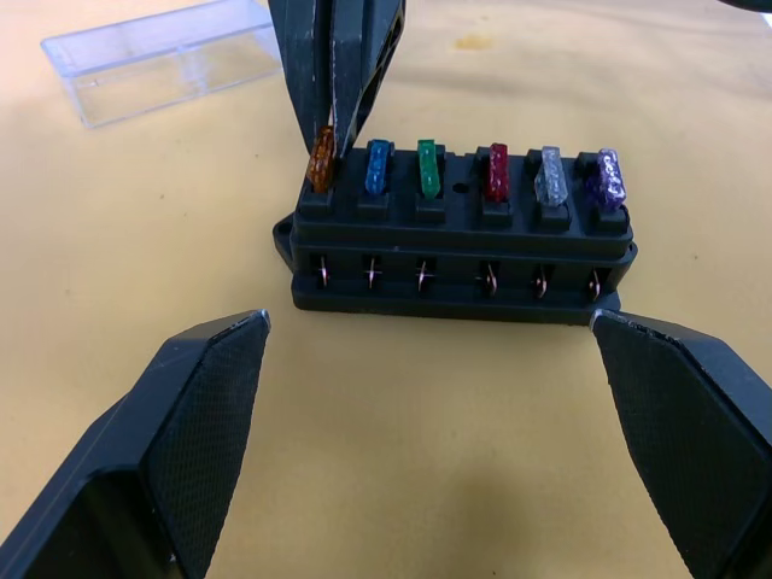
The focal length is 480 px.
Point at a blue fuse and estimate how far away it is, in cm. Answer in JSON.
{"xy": [379, 147], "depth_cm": 13.4}
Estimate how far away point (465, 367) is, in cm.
13.1
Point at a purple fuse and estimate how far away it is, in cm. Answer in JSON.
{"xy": [604, 183], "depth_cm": 12.7}
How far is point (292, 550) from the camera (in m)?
0.100
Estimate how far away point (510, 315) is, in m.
0.138
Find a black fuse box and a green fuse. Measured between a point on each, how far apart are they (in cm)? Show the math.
Black fuse box: at (456, 253), depth ≈ 12.9 cm
Green fuse: at (427, 151), depth ≈ 13.3 cm
Offset across the image ≈ 3.0 cm
Depth offset = 13.3 - 12.9 = 0.4 cm
Total distance = √(offset across the image² + depth offset²) = √(3.0² + 0.4²) = 3.0 cm
